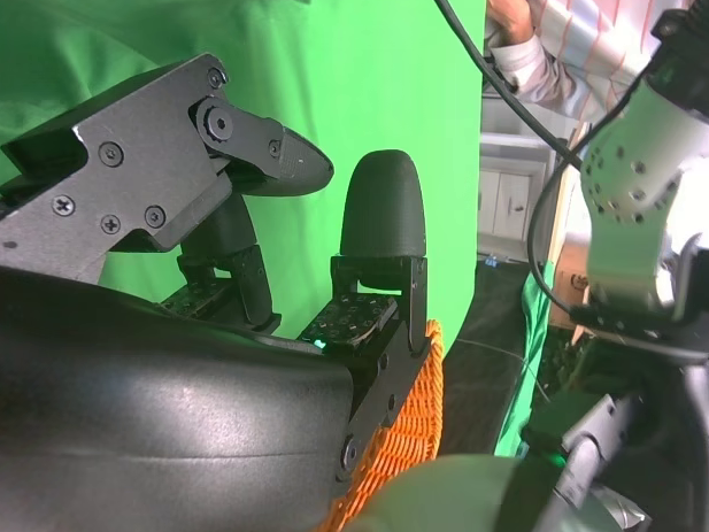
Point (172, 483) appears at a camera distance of 3 inches.
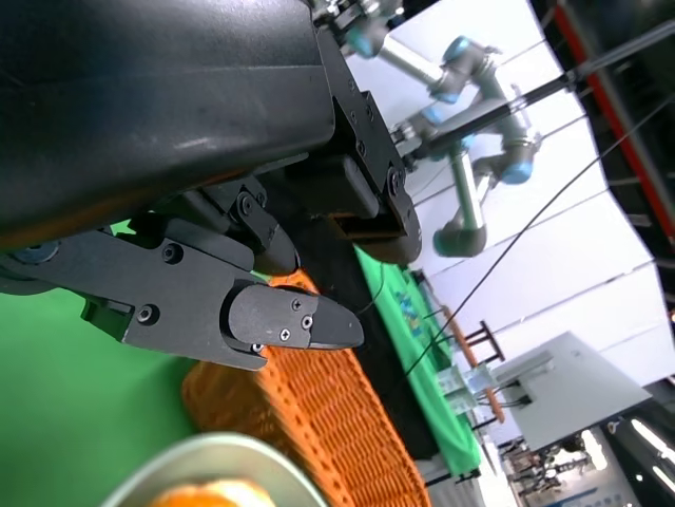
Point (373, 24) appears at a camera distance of 51 inches.
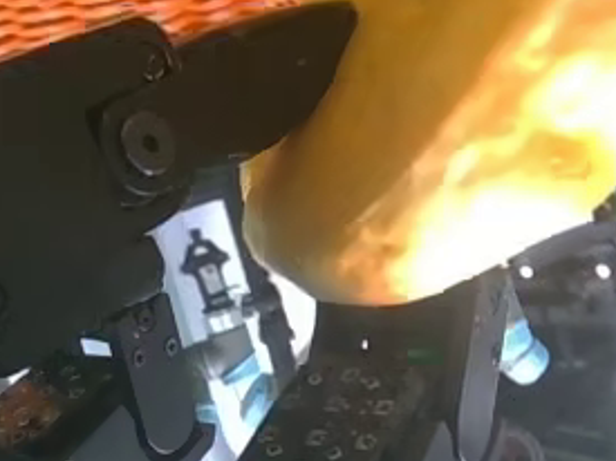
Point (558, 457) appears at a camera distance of 201 inches.
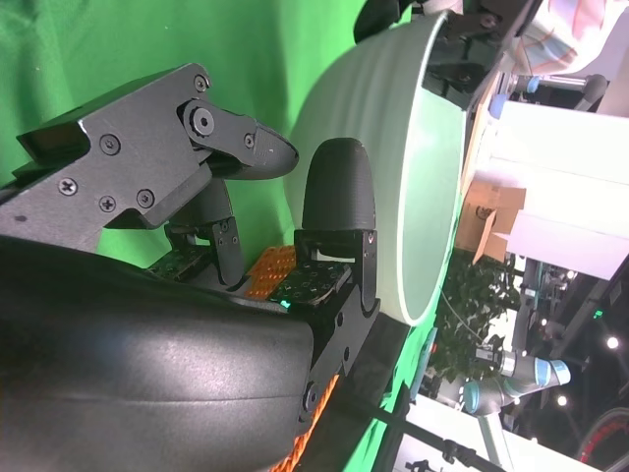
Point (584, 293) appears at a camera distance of 179 inches.
